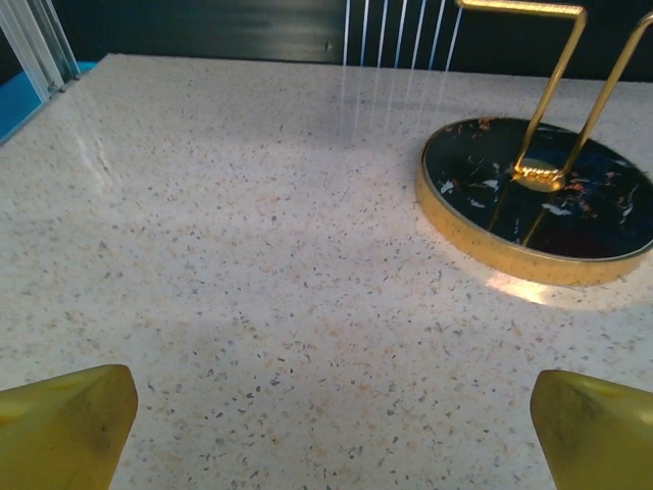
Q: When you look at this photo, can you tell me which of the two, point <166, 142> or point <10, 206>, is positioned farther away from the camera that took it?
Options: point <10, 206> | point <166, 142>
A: point <166, 142>
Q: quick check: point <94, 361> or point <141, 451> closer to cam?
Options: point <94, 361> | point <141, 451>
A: point <141, 451>
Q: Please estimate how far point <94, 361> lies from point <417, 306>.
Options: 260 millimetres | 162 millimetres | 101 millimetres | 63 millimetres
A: 162 millimetres
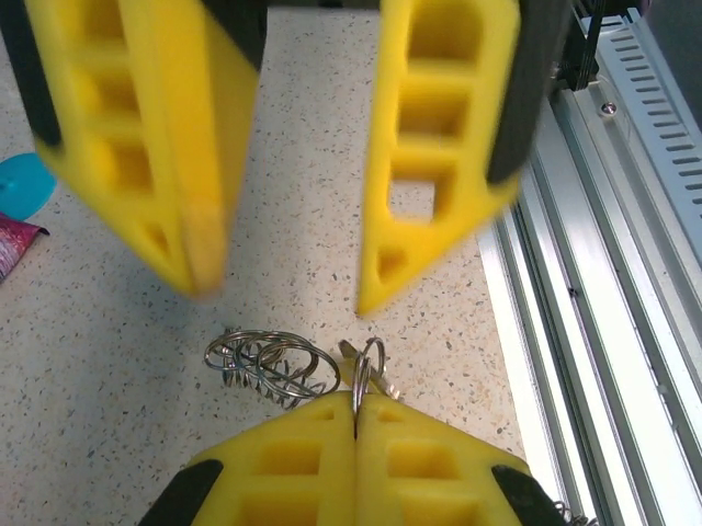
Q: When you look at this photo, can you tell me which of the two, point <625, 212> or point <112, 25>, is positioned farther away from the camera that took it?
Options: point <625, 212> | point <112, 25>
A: point <625, 212>
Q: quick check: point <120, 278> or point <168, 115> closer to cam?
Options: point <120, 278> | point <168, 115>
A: point <168, 115>
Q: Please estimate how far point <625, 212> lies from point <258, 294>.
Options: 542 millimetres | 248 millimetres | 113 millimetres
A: 248 millimetres
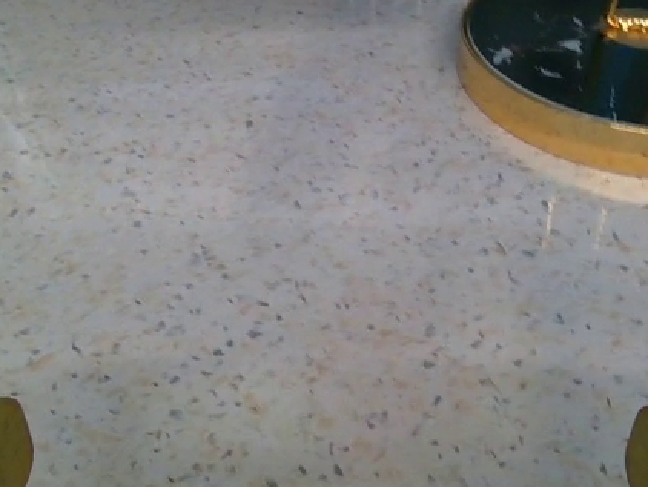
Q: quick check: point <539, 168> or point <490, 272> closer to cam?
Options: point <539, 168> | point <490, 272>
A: point <490, 272>
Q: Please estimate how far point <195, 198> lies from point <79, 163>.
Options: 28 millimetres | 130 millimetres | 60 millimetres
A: 60 millimetres
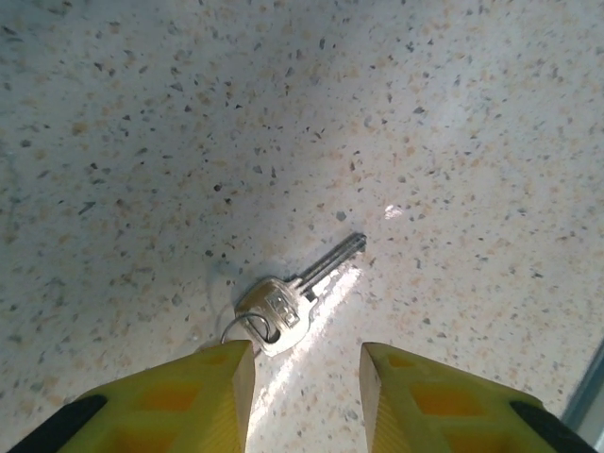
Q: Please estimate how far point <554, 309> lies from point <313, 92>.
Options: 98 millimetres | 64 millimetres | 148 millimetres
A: 148 millimetres
